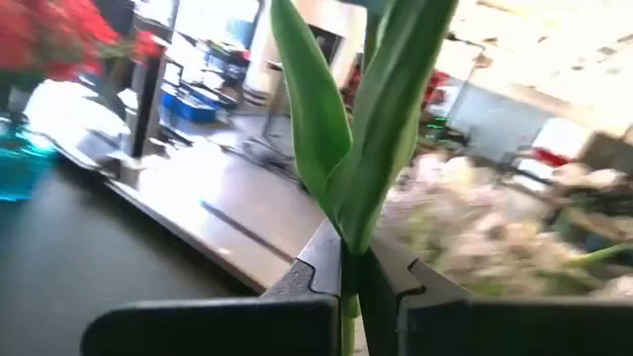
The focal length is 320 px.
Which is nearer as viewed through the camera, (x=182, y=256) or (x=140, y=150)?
(x=182, y=256)

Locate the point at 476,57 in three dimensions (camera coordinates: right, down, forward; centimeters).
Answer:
(165.1, -130.1, 344.7)

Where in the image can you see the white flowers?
(495, 237)

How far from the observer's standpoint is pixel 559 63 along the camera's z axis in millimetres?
3224

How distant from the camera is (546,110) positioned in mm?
3360

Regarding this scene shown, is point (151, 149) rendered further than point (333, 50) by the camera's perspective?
No

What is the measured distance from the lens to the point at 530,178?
3427 mm

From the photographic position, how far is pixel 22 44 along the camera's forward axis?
399 mm

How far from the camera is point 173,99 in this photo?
330.4 centimetres

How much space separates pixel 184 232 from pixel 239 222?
1.799 m

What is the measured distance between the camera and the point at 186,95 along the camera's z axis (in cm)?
371.0

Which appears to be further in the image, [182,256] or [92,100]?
[92,100]

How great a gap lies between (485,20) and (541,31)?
0.547 m

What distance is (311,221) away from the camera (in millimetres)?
2727

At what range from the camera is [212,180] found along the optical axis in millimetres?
2725

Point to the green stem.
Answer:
(348, 259)

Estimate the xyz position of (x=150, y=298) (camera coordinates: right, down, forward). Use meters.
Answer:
(-0.235, 0.163, 0.434)

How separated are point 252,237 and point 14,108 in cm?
181.7

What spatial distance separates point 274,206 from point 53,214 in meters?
2.224
